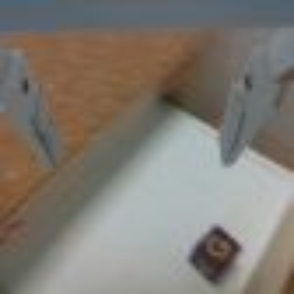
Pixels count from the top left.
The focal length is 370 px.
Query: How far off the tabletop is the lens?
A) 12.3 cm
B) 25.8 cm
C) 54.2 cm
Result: B
